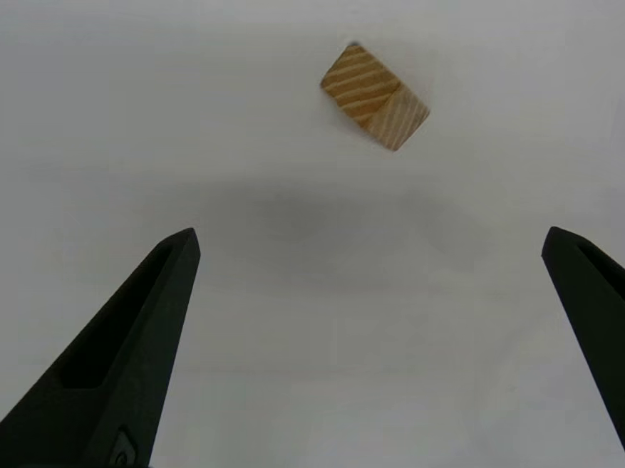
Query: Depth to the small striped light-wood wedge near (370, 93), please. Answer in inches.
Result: Around 7.7in.
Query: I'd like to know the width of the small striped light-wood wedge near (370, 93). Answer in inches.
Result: Just about 1.0in.
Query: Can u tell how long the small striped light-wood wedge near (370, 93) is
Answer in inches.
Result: I'd put the small striped light-wood wedge near (370, 93) at 1.9in.
